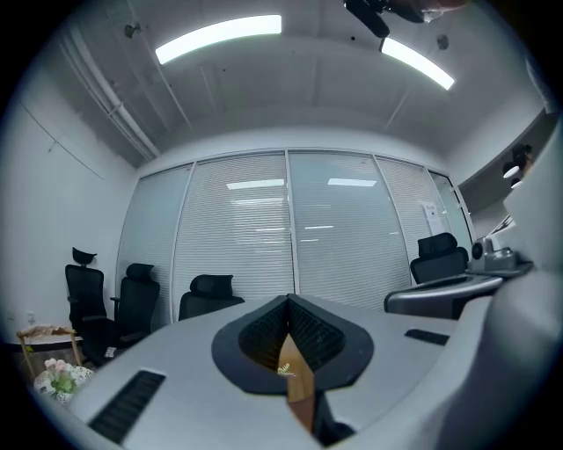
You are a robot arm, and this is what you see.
Looking at this photo, is the point at (394, 240) or the point at (200, 163) farther from where the picture was taken?

the point at (200, 163)

What is the distance between the camera and the point at (183, 204)?

1123 millimeters

What is the range offset of the point at (241, 194) behind the point at (374, 264)?

219 millimeters

How far is the point at (305, 195) from where the picture was taken?

1146 millimeters

Find the distance between the point at (200, 238) and the camera.

1025 millimeters

